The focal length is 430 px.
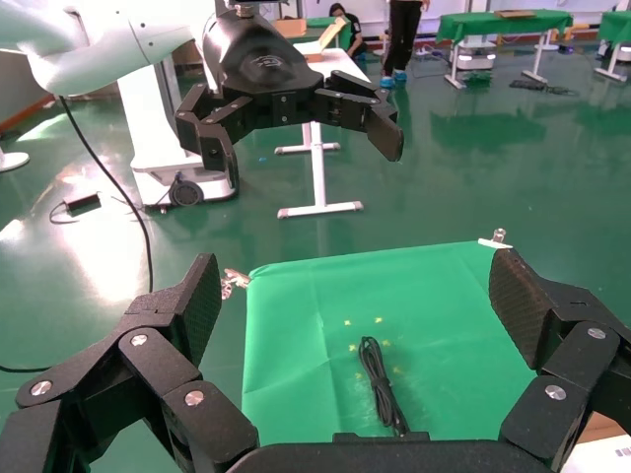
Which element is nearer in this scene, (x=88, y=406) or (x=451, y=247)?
(x=88, y=406)

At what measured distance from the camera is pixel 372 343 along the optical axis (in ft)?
2.43

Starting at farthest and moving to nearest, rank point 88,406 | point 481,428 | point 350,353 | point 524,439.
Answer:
point 350,353
point 481,428
point 88,406
point 524,439

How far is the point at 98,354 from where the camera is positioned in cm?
9.8

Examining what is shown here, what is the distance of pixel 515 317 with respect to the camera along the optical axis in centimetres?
13.1

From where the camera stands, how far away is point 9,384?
1.27 metres

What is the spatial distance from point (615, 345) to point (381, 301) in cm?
76.4

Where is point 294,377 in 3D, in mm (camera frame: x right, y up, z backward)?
(-34, -233, -706)

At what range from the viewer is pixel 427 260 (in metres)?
0.95

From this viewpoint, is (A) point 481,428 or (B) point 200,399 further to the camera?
(A) point 481,428

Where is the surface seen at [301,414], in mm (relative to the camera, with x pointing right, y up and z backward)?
(-21, -270, -649)

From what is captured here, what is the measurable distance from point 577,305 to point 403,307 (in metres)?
0.73

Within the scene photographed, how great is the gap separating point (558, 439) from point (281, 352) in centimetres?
71.3

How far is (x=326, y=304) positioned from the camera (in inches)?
33.46

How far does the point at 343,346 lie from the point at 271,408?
0.17 meters

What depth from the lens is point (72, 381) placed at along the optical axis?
89mm

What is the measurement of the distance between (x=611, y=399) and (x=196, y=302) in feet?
0.35

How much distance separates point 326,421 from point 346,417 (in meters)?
0.03

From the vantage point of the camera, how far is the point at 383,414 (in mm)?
634

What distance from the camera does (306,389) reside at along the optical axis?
2.246 feet

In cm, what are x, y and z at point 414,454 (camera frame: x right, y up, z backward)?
(1.5, -3.4, -6.6)

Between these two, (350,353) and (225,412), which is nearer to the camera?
(225,412)

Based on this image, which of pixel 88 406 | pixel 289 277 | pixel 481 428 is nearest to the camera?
pixel 88 406
